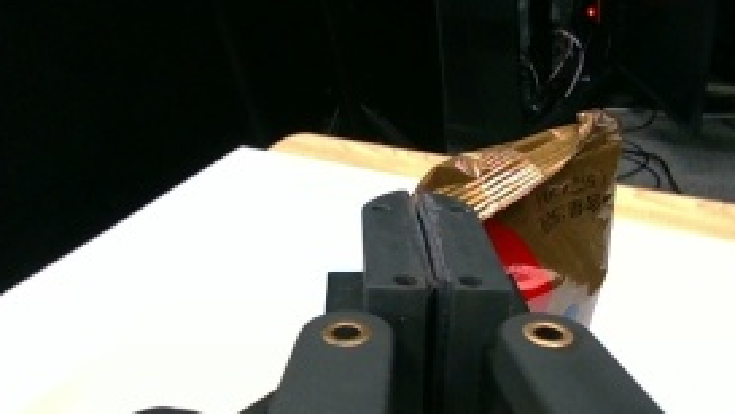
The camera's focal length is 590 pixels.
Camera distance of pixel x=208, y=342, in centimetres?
Depth: 39.0 cm.

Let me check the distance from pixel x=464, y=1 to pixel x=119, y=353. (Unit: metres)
I get 1.252 m.

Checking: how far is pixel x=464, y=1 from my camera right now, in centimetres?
Close to 142.3 cm.

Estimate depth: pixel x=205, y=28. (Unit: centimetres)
136.5 cm from the camera.

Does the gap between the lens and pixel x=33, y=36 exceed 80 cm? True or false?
true

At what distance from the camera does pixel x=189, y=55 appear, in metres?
The depth is 1.349 m.

